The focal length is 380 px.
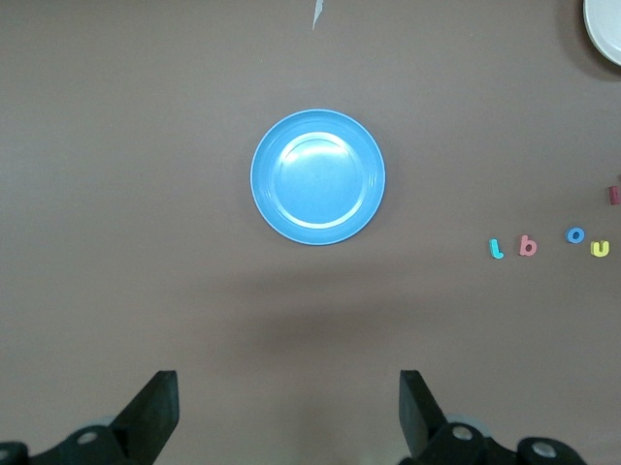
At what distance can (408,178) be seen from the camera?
571 mm

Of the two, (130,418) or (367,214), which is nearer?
(130,418)

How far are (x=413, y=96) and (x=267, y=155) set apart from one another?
233 mm

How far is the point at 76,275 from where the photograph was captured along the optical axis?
59.9cm

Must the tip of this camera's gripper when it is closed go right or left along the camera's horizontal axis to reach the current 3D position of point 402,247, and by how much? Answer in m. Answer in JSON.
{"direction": "right", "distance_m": 0.149}

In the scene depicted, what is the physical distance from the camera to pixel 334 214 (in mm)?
573

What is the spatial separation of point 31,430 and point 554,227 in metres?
0.925

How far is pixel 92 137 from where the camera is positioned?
567mm

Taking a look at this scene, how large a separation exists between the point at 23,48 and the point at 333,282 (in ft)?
1.891

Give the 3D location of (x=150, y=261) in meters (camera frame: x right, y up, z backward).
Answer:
(-0.258, -0.039, -0.594)

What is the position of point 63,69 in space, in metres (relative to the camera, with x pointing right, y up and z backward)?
(-0.371, 0.249, -0.552)

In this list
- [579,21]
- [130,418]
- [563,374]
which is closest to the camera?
[130,418]

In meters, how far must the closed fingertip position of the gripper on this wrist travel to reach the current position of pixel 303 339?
0.457

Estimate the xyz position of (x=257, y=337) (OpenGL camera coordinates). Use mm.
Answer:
(-91, -164, -610)

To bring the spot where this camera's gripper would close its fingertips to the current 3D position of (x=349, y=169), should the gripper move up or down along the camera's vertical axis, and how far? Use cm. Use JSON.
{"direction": "up", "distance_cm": 16.4}

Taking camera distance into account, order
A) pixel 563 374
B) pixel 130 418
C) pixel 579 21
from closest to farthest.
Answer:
1. pixel 130 418
2. pixel 579 21
3. pixel 563 374

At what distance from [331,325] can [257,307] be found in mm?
122

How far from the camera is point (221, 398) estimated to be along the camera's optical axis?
2.055ft

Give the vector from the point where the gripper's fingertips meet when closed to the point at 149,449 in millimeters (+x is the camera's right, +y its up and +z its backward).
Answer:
(-45, -9, 39)

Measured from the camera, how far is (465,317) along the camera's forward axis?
60.1 centimetres

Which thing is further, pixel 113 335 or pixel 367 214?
pixel 113 335

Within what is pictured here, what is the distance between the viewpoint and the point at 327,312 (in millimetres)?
602

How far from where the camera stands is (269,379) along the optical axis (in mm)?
620

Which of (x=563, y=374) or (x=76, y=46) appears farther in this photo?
(x=563, y=374)

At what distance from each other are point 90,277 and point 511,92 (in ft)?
2.327

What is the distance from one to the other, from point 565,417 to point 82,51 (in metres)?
0.957

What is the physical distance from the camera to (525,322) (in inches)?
23.67
